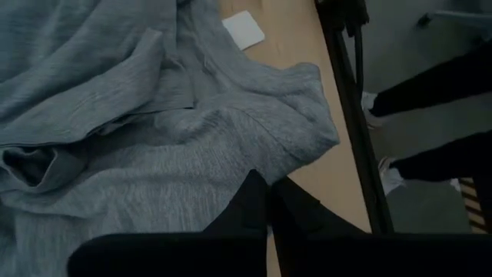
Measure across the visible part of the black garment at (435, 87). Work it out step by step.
True size: about 11.6 cm
Edge pixels: (427, 70), (442, 103)
Apparent size = sqrt((442 - 427)^2 + (103 - 70)^2) = 36 px
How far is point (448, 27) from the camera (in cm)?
141.5
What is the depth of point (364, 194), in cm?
21.6
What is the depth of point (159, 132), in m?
0.177
